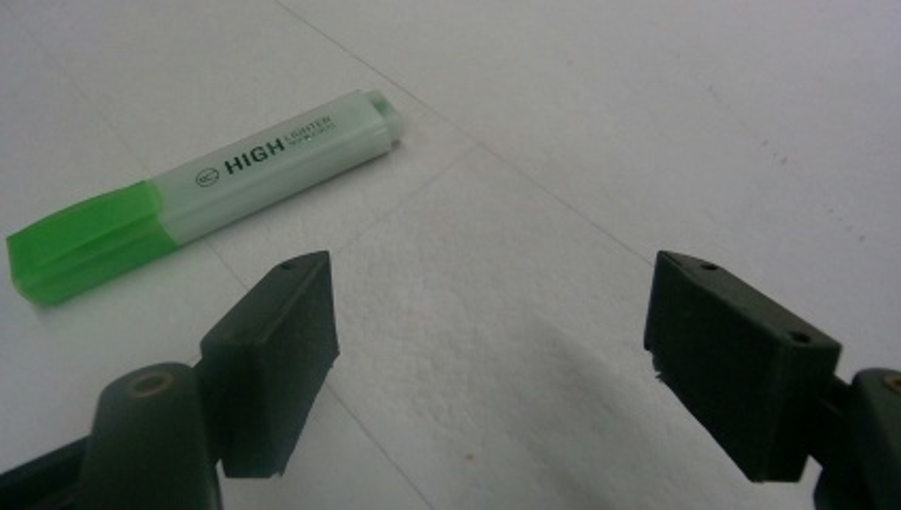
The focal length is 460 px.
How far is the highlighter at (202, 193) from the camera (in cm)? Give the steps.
Physical size ~ 2.2 cm
Edge pixels: (189, 164), (219, 228)
Size in pixels = sqrt((219 - 189)**2 + (228 - 164)**2) = 71 px
Distance from the camera = focal length * physical size / size in pixels = 460 * 2.2 / 71 = 14.3 cm
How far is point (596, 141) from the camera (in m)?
0.169
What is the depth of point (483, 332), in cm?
13.1
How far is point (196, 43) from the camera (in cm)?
20.1
